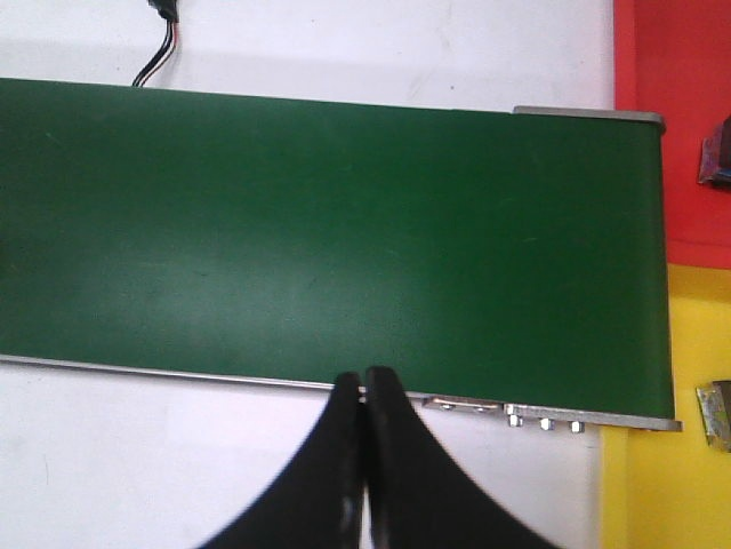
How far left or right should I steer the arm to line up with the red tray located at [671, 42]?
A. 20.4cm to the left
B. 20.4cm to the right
B
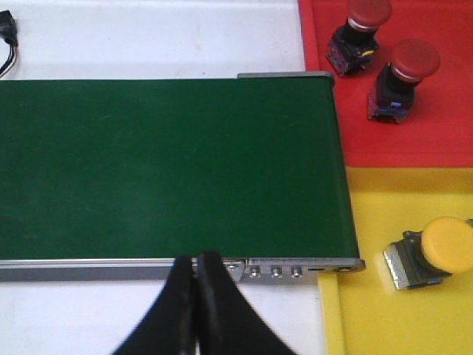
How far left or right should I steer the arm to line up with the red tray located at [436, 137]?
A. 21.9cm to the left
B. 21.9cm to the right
B
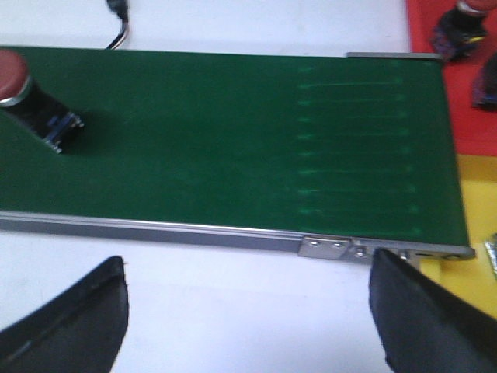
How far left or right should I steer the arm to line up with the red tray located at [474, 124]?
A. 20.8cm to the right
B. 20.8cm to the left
A
